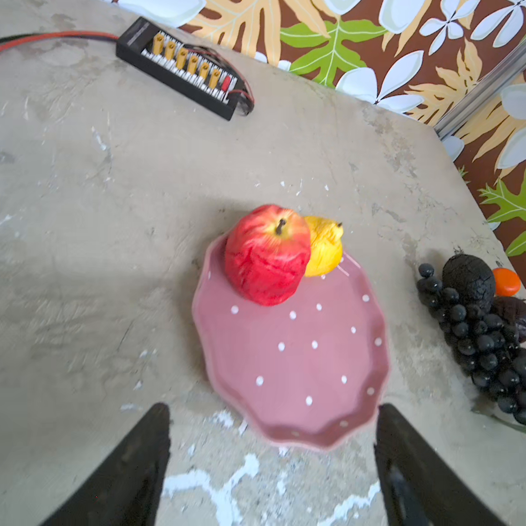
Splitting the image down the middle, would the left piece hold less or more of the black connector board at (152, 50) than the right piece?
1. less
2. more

2.

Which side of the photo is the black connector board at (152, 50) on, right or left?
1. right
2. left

2.

